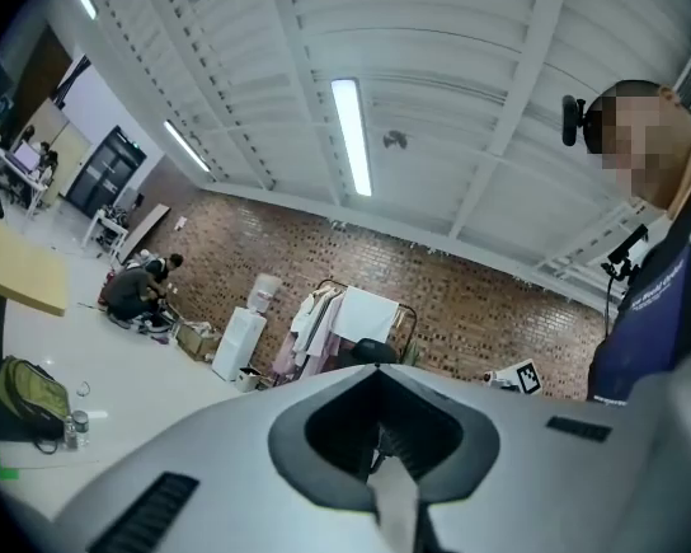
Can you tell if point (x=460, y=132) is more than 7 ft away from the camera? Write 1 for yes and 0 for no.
0
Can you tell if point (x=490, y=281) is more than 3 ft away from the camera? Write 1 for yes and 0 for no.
1
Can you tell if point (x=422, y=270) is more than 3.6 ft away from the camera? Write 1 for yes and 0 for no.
1
